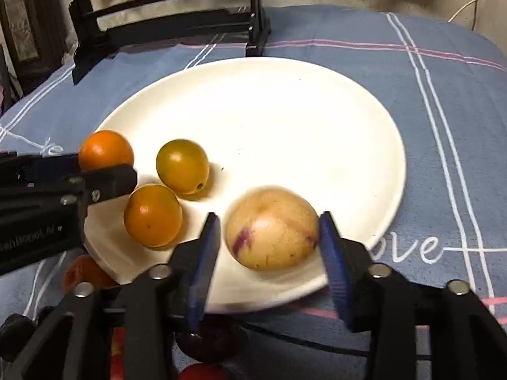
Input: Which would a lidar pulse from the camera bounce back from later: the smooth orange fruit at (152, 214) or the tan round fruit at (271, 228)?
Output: The smooth orange fruit.
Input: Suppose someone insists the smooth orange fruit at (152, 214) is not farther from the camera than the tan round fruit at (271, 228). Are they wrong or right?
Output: Wrong.
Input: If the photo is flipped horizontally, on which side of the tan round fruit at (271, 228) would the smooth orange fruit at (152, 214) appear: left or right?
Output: Right.
